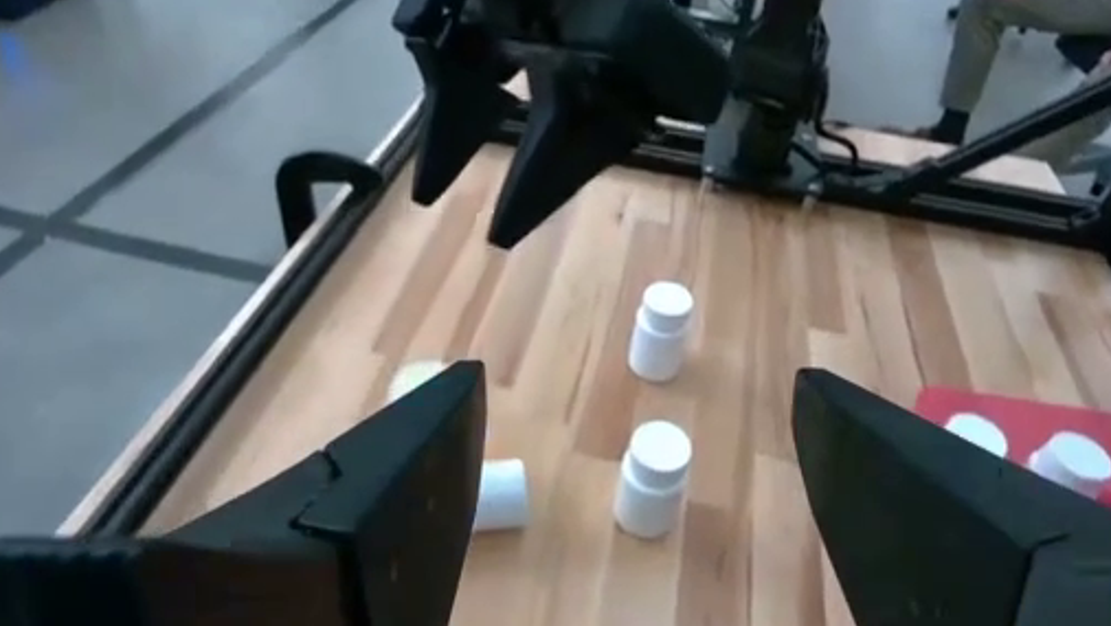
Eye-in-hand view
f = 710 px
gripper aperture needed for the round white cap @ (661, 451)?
approx. 3.7 centimeters

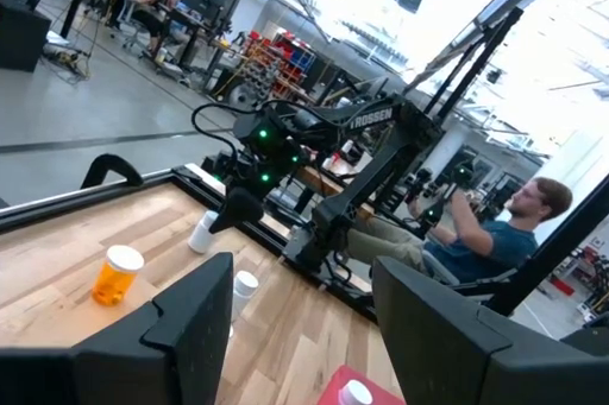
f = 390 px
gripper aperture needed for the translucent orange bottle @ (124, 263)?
approx. 3.8 centimeters

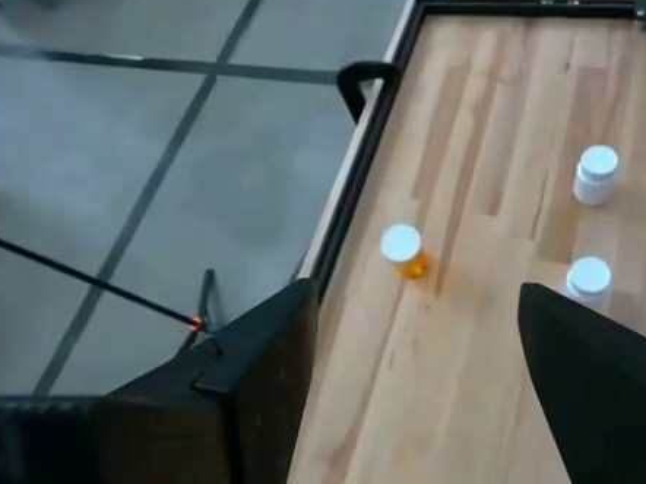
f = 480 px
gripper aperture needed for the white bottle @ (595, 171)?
approx. 4.0 centimeters

